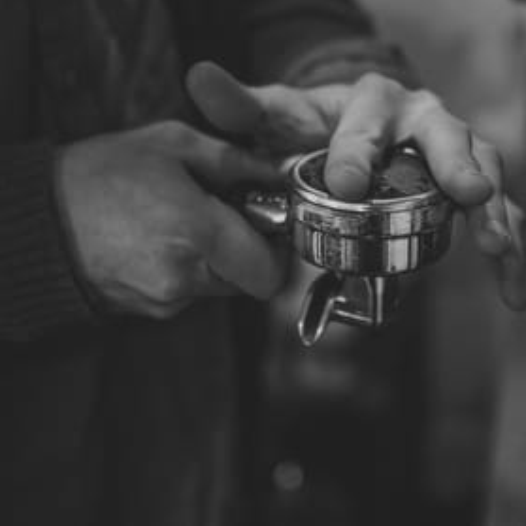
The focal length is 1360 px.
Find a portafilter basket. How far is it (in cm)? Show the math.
Pixel: (357, 236)
Edge pixels: (302, 257), (447, 198)
Size in pixels = sqrt((447 - 302)^2 + (257 - 198)^2) = 157 px
Real size: about 6.7 cm
Depth = focal length * real size / size in pixels = 1360 * 6.7 / 157 = 58.0 cm
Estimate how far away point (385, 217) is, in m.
0.56
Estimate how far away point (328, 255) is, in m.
0.58
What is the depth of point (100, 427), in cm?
75.4
